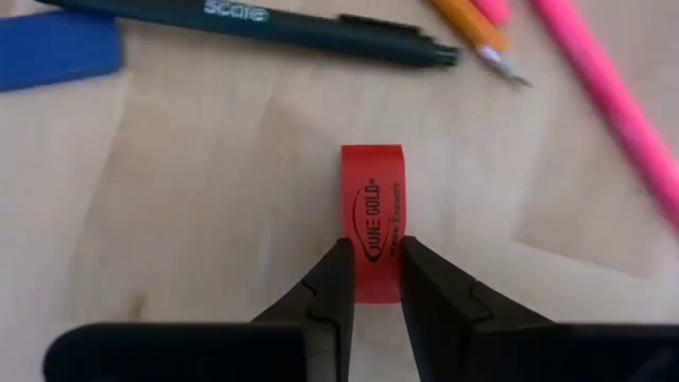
Please tell me the depth of the surface at <581, 126> as seen from the camera. Measure in centimeters. Number only. Answer: 12.0
Does the black pen seen at <255, 23> lie beyond 26 centimeters of the camera? True or false? Answer: false
Checking: how far is the red eraser seen at <373, 223> from my camera right now, in centimeters? Number only. Answer: 10.0
